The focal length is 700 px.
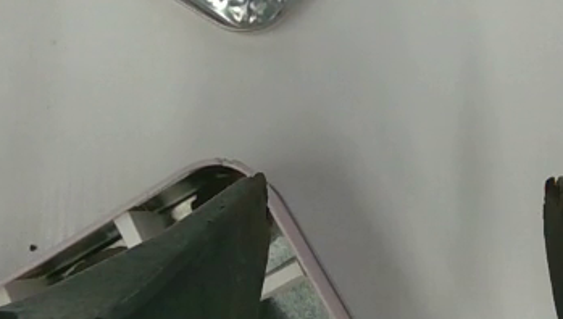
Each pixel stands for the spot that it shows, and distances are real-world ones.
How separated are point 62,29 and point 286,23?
0.309 ft

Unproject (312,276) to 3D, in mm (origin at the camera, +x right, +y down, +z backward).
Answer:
(13, 45, -274)

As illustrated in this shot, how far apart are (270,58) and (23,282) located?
0.125 metres

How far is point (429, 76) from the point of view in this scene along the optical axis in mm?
294

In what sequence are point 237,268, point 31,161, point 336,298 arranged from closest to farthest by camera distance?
point 237,268
point 336,298
point 31,161

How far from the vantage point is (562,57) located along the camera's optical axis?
0.948 ft

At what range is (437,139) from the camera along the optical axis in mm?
290

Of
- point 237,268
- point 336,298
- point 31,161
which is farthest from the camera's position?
point 31,161

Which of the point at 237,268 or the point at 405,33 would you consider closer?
the point at 237,268

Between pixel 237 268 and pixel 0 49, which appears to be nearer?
pixel 237 268

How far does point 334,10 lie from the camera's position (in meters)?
0.302

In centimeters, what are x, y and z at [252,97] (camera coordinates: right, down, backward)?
(-1.1, -2.7, -30.1)

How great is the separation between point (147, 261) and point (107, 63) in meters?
0.221

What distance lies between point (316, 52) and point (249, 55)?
29 mm

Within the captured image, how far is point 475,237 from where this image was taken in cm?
28.4

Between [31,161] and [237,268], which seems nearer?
[237,268]

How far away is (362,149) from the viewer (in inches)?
11.56

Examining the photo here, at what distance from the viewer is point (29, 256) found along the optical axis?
302 millimetres

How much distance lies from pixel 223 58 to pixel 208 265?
203 mm

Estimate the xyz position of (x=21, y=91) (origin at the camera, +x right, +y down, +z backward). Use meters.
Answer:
(-0.105, -0.029, -0.312)

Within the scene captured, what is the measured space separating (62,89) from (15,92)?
0.062 ft

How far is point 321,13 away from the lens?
30.2 cm

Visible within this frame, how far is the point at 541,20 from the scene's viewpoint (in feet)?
0.957
